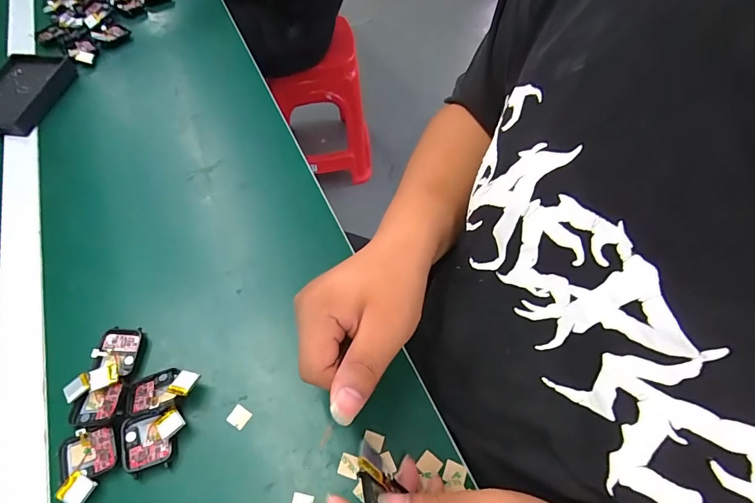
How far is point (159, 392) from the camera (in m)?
0.313
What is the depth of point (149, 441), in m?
0.298
